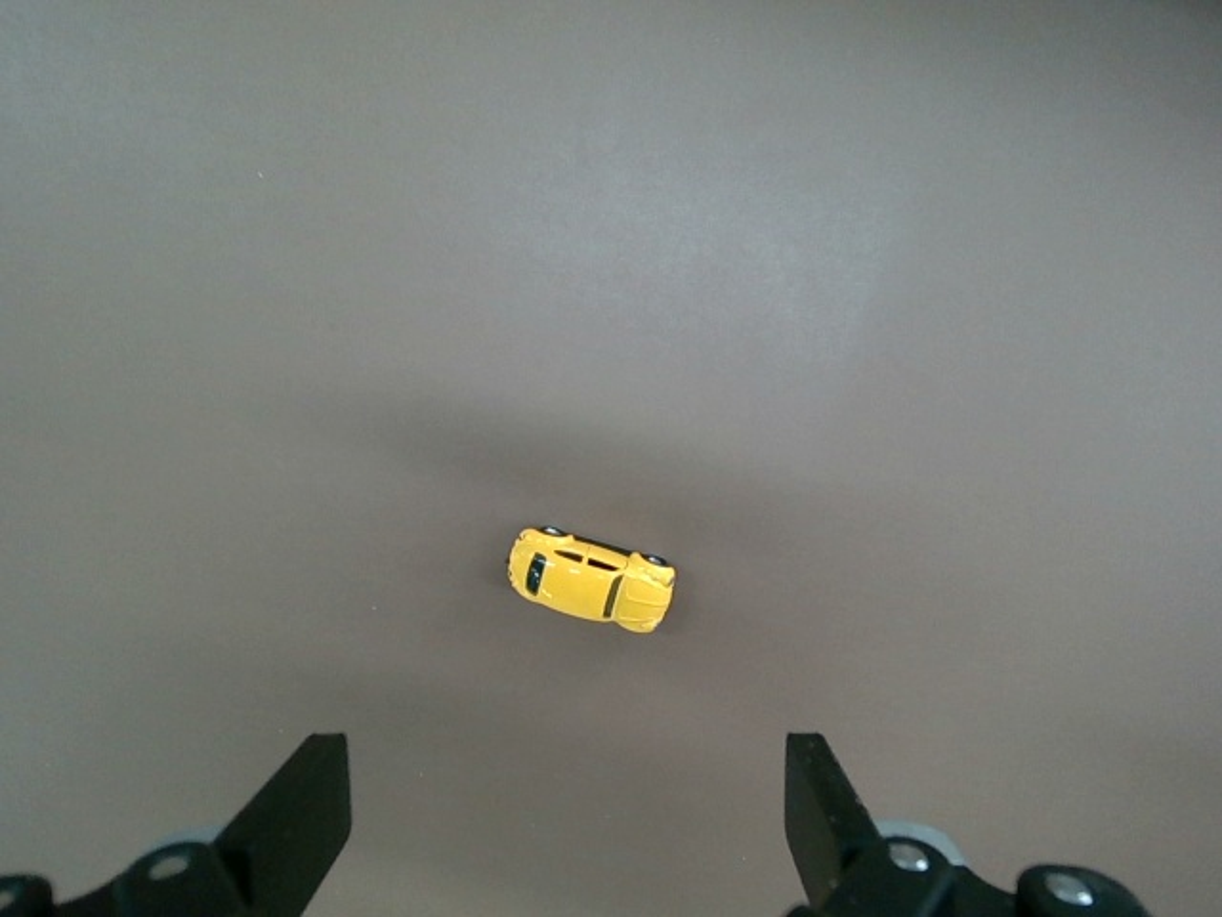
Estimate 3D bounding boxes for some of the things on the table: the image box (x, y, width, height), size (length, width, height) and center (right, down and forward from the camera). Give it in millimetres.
1. yellow toy car: [508, 525, 168, 107], [104, 45, 35], [-13, 74, 469] mm

